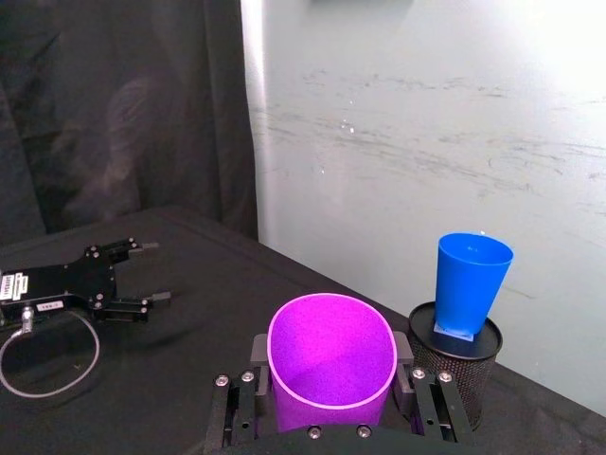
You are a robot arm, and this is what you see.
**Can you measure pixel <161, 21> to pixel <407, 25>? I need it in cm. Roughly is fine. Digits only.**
49

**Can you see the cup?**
yes

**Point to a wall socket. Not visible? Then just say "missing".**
missing

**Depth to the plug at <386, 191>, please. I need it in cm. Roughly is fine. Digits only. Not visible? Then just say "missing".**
missing

